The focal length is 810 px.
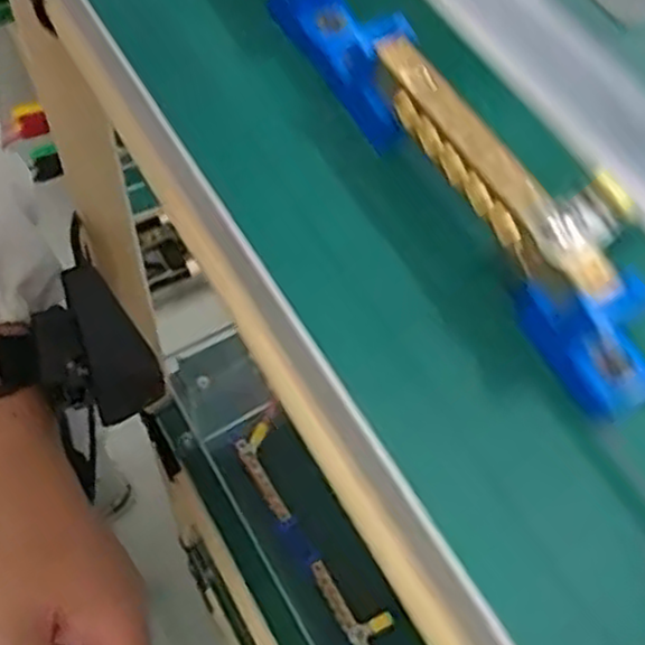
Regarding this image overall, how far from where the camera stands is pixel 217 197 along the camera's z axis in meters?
0.166

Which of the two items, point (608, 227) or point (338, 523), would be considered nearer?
point (608, 227)

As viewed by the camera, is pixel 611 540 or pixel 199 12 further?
pixel 199 12

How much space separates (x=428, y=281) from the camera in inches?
6.32

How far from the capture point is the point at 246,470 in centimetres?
59.4

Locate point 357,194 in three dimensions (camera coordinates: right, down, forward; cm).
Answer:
(0.7, -2.7, 16.9)

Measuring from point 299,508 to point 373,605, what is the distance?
80 mm

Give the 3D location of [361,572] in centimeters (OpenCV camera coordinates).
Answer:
(2.6, 16.7, 55.8)

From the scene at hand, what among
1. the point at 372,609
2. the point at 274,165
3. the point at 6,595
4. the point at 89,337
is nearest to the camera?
the point at 274,165

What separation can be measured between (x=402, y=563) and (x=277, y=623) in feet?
1.429

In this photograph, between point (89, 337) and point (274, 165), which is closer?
point (274, 165)

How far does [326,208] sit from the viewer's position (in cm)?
16.7

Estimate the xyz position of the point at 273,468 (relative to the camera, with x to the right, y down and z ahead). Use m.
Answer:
(-0.035, 0.104, 0.591)

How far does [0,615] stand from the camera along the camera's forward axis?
0.313 m

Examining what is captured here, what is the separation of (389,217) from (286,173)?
0.024 meters

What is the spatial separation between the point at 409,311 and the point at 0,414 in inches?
9.17

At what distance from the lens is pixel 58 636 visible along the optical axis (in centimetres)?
33.0

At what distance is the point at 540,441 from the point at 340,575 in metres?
0.440

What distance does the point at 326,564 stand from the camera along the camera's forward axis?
1.861 feet

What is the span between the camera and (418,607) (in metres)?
0.162

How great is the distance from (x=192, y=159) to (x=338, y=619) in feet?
1.474

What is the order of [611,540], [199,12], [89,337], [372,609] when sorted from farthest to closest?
[372,609], [89,337], [199,12], [611,540]

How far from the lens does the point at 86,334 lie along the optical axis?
0.356 m
